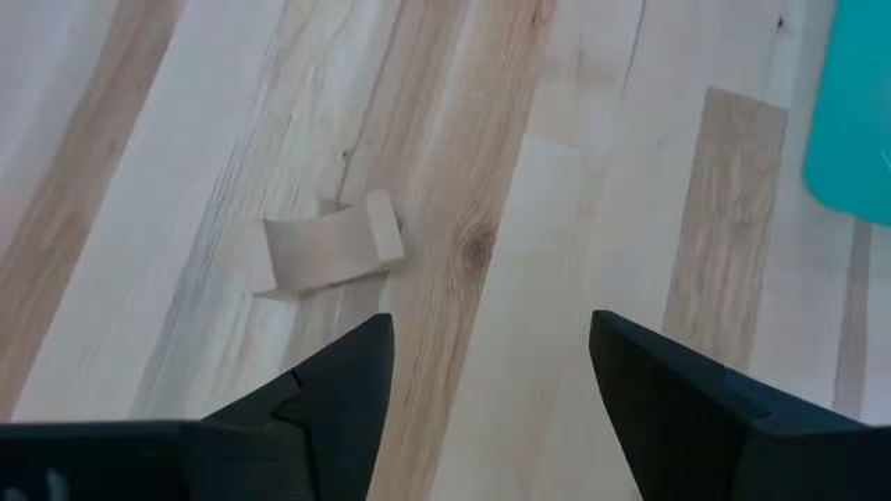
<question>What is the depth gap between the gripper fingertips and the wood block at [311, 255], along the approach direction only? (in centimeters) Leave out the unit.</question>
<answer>9.0</answer>
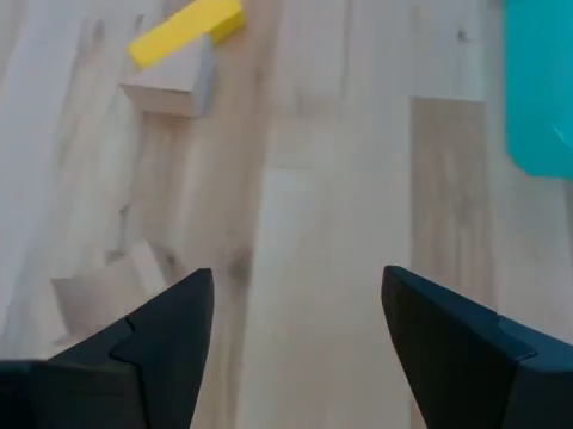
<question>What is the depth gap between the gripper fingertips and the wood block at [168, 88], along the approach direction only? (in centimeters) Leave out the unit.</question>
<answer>12.8</answer>
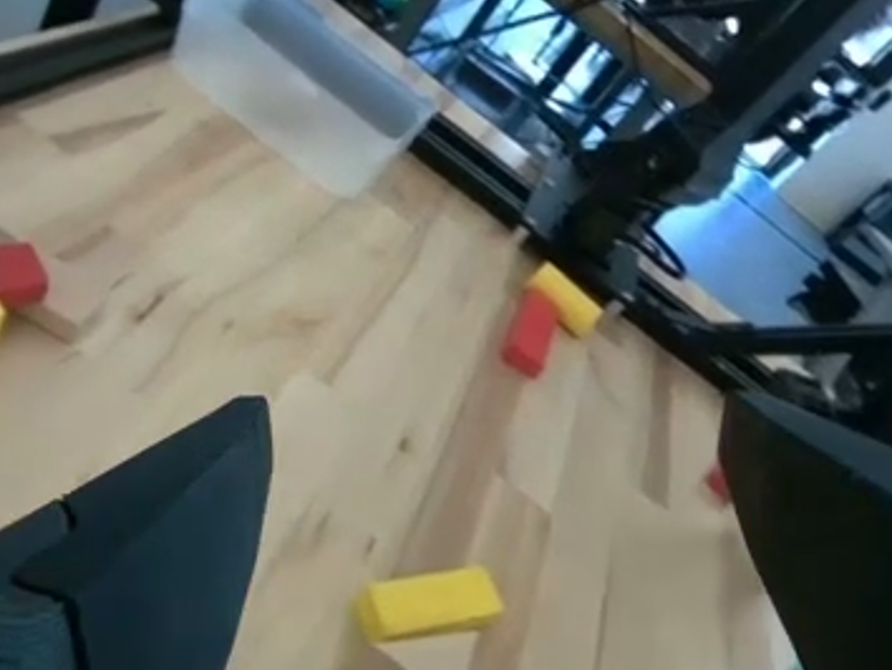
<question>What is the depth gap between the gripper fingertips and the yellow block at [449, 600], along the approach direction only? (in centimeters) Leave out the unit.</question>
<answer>21.4</answer>
